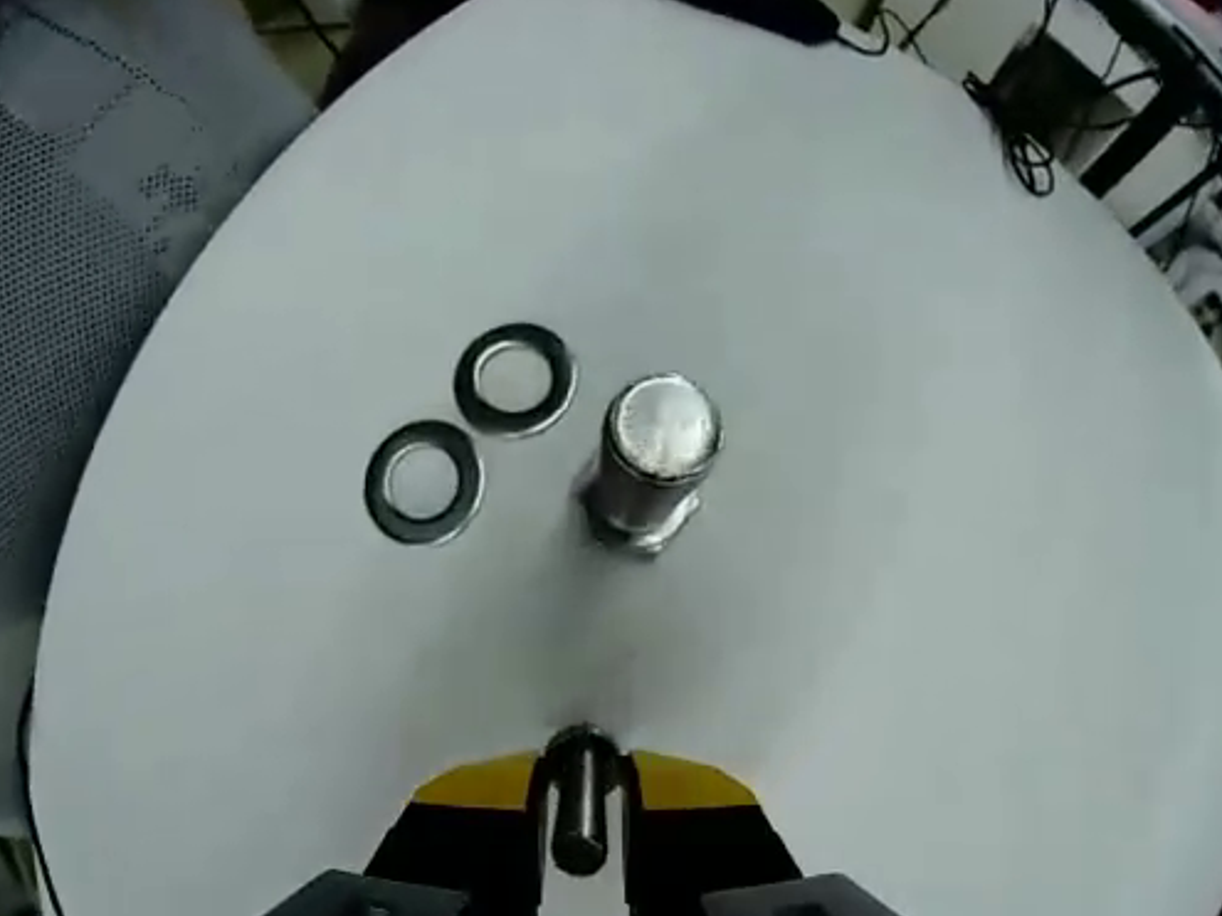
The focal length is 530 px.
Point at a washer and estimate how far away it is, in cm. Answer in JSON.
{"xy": [532, 337], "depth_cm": 14.9}
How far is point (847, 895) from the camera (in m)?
0.049
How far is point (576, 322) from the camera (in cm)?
15.0
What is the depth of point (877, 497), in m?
0.140
